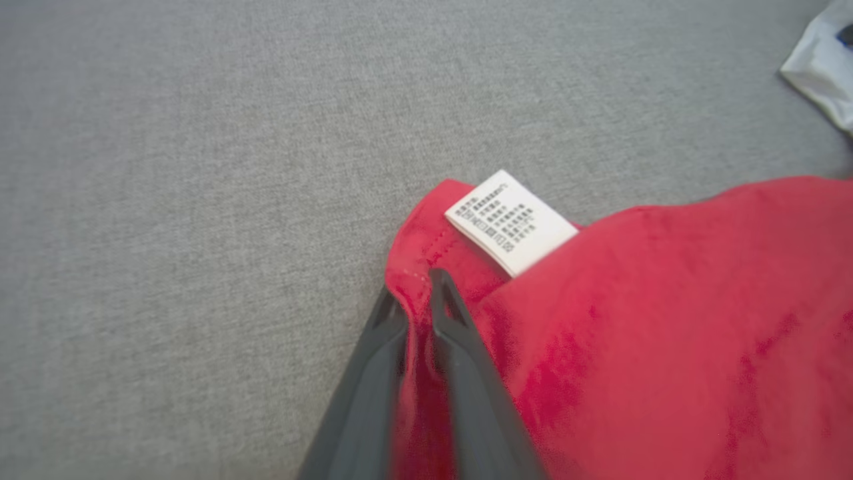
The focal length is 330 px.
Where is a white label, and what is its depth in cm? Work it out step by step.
Pixel: (510, 222)
Endpoints: (473, 190), (546, 254)
Apparent size = sqrt((546 - 473)**2 + (254 - 190)**2) = 97 px
Physical size ~ 3.1 cm
Distance = focal length * physical size / apparent size = 330 * 3.1 / 97 = 10.5 cm
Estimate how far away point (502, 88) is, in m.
0.14
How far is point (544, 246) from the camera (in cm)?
10.2
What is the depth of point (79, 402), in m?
0.08
